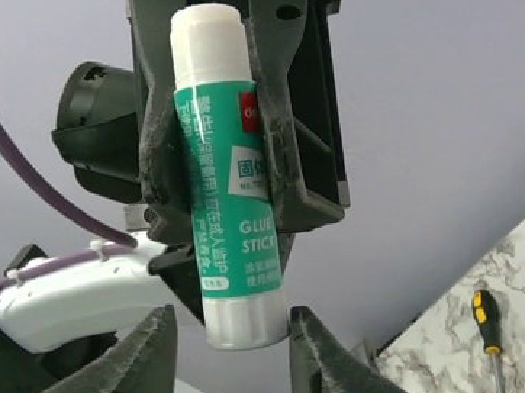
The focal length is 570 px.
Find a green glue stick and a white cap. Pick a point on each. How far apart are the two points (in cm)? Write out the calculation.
Green glue stick: pixel (215, 87), depth: about 12.1 cm
White cap: pixel (209, 35), depth: about 12.2 cm
Offset in the image plane: about 1.2 cm
Depth offset = 12.2 - 12.1 = 0.1 cm
Straight-line distance = sqrt(offset in the image plane^2 + depth offset^2) = sqrt(1.2^2 + 0.1^2) = 1.2 cm
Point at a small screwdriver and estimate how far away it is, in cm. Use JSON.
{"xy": [486, 312], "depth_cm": 62.4}
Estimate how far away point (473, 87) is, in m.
0.677
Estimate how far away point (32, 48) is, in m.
0.652
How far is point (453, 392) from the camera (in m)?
0.620
